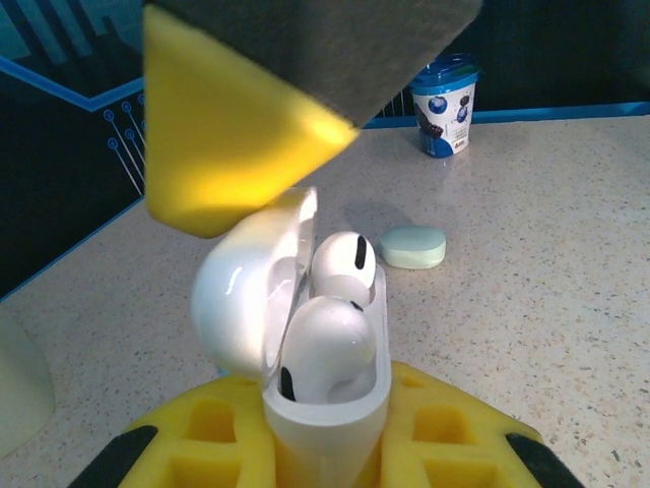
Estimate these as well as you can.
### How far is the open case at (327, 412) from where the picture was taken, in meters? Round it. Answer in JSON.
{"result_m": 0.06}

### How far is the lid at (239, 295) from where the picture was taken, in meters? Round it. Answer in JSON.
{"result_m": 0.05}

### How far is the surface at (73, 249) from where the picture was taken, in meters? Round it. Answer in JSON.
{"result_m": 0.56}

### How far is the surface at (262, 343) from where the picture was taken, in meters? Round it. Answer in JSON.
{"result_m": 0.06}

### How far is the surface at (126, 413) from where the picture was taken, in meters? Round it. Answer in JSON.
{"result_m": 0.30}

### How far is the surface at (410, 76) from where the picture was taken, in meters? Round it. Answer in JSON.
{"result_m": 0.07}

